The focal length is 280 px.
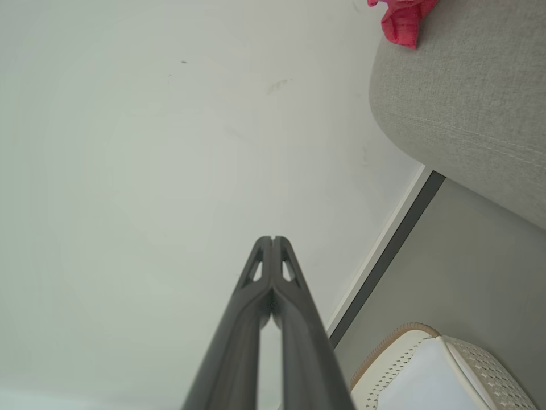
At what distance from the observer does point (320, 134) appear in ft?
1.86

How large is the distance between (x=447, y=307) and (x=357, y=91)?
1.536 ft

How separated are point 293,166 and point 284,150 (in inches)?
1.55

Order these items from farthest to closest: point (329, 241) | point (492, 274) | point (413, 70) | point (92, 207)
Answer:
point (329, 241) > point (92, 207) > point (492, 274) > point (413, 70)

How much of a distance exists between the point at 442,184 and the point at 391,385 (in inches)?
17.98

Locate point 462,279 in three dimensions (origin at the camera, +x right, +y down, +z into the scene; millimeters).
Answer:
(377, 148, 528)

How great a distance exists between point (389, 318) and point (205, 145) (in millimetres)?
601

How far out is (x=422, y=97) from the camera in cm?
27.8

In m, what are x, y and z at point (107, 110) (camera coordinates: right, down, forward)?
(-0.299, -0.169, 0.505)

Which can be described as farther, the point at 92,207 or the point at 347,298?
the point at 347,298

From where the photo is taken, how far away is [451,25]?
0.24 meters

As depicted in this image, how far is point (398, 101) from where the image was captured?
0.32 m

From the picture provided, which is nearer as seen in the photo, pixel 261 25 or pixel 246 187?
pixel 261 25

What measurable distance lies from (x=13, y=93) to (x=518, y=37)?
681mm

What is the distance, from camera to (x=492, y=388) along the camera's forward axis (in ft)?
1.04

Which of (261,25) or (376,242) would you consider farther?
(376,242)

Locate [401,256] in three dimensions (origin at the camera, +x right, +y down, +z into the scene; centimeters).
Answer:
(33.1, 13.3, 69.8)

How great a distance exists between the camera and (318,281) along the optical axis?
0.72 metres

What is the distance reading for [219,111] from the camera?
20.84 inches

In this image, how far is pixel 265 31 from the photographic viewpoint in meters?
0.49

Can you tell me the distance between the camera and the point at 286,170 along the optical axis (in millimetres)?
590

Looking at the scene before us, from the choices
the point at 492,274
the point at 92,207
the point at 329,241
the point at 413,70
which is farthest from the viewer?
the point at 329,241

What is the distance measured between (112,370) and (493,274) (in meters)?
0.99
